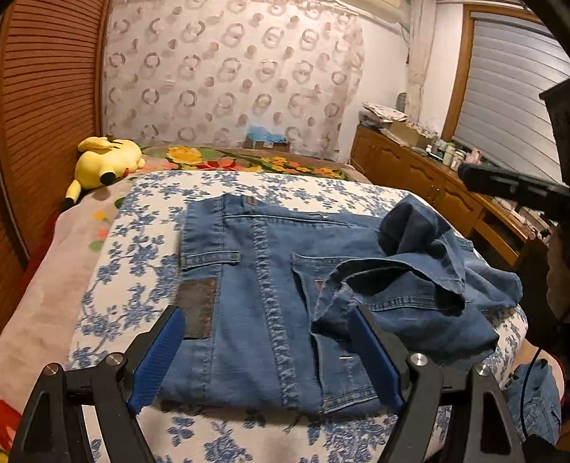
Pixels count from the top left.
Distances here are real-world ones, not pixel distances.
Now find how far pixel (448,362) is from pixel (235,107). Approximately 212.1 centimetres.
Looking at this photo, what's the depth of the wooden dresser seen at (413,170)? Roughly 164.5 centimetres.
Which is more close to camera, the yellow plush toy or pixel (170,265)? Looks like pixel (170,265).
